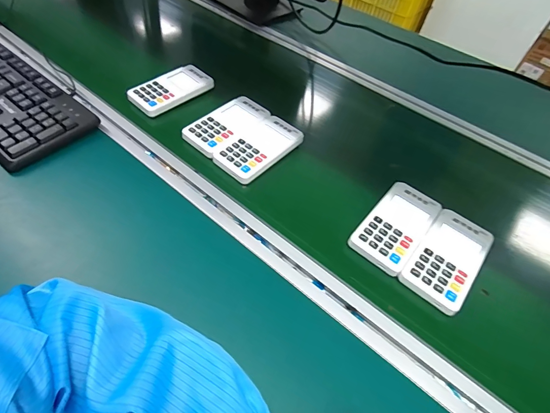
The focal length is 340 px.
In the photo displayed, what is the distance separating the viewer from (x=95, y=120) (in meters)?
0.50

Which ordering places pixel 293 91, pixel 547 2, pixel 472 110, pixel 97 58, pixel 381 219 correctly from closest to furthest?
pixel 381 219 → pixel 293 91 → pixel 97 58 → pixel 547 2 → pixel 472 110

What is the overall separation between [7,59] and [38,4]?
1.948ft

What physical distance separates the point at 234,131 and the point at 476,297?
1206 mm

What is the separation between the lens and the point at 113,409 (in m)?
0.23

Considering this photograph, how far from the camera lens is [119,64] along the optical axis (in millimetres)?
1181

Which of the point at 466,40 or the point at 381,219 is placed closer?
the point at 381,219

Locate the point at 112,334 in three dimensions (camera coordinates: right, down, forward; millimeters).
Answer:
(-130, 102, 274)

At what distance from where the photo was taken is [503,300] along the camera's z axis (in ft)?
3.97

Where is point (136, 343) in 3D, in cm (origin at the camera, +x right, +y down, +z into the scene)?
(-11.4, 11.2, 28.0)

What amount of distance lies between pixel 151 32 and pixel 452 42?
4.061 feet

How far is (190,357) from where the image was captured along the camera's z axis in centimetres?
27.7

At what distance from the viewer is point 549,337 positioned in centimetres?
105.8

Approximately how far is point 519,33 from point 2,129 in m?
1.67

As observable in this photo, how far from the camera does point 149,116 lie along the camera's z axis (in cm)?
54.3

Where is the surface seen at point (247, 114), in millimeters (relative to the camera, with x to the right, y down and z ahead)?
(-45, -151, 552)

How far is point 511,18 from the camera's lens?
131.0cm

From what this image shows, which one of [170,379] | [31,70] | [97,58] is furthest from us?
[97,58]

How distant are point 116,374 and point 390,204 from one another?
1.219ft

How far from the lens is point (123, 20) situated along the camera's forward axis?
1276 millimetres

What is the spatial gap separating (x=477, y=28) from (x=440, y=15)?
6.21 inches

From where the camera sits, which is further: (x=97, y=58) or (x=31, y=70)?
(x=97, y=58)

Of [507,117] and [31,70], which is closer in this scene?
[31,70]
